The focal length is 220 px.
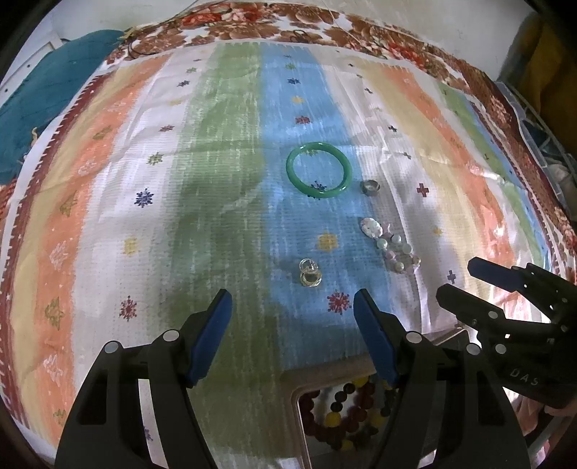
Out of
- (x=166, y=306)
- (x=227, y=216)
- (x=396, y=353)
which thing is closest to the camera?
(x=396, y=353)

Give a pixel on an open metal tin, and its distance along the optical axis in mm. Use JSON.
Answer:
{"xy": [303, 382], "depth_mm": 108}

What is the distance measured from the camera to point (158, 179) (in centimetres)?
20.8

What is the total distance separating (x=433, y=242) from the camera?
8.66 inches

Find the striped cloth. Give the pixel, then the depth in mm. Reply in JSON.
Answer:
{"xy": [202, 152], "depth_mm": 231}

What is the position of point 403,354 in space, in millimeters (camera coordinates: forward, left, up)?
(68, -42, -44)

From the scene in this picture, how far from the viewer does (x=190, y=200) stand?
0.673 feet

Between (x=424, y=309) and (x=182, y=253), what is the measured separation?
242mm

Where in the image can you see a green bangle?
(318, 175)

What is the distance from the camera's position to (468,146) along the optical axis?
1.132 feet

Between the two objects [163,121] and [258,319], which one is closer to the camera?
[258,319]

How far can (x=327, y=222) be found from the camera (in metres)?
0.216

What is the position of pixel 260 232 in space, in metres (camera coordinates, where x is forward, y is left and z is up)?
(0.203, 0.030, 0.005)

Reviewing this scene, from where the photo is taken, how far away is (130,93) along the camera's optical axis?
0.264m

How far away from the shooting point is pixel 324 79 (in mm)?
325

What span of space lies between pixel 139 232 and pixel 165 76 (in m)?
0.339

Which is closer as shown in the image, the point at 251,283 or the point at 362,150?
the point at 251,283

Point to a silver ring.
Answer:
[370, 188]

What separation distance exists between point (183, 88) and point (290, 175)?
0.855 ft

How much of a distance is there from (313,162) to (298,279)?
135mm

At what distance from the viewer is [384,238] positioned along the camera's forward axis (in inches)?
8.46

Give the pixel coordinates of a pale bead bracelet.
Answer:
(391, 247)
